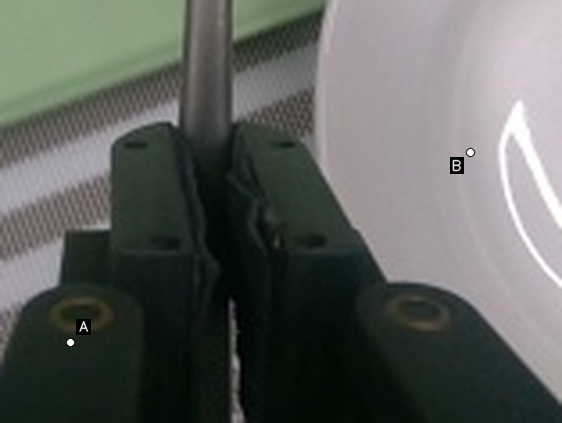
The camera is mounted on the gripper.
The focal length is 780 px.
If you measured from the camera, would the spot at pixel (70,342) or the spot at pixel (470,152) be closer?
The spot at pixel (70,342)
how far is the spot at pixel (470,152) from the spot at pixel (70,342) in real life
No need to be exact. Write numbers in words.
Seventeen centimetres
